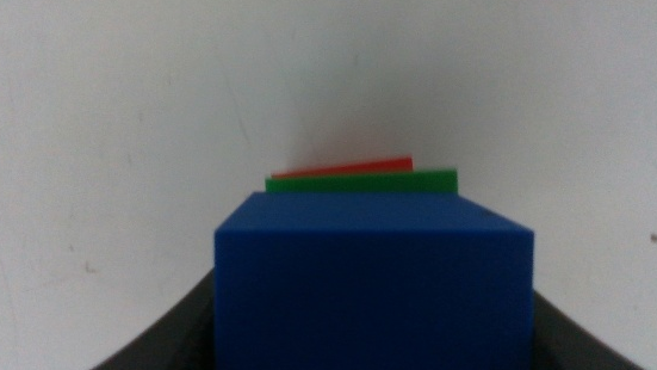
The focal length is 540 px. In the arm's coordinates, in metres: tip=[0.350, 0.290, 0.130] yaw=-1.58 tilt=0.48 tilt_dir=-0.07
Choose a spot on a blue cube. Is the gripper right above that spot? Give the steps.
Blue cube: pixel (372, 288)
Spot straight below the gripper: (353, 316)
Error right in the image ≈ 0.003 m
Error up in the image ≈ 0.007 m
Image right, in the arm's axes = (cos(yaw), sin(yaw)) = (cos(-1.58), sin(-1.58)) = (-0.009, -1.000)
Image up, in the arm's axes = (-sin(yaw), cos(yaw)) = (1.000, -0.009)
Move = error right * image right + error up * image up = 0.003 * (-0.009, -1.000) + 0.007 * (1.000, -0.009) = (0.007, -0.003) m
New position = tip + move = (0.350, 0.290) + (0.007, -0.003) = (0.357, 0.287) m
Length of the move = sqrt(0.007^2 + (-0.003)^2) = 0.008 m
Lined up (within 0.02 m)? 0.008 < 0.02, so yes
